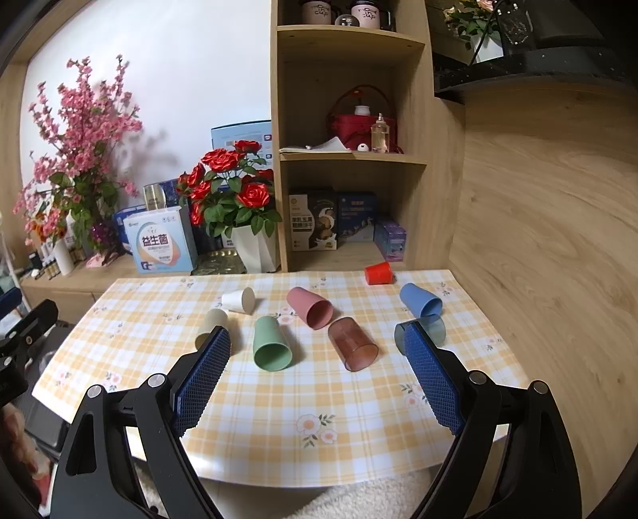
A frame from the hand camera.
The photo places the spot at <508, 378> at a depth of 355 millimeters.
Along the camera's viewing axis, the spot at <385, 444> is 294 millimeters out.
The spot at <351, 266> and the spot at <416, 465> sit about 662 millimeters from each other.
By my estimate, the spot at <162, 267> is 821 millimeters from the camera.
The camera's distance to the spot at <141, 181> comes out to 924 millimeters.
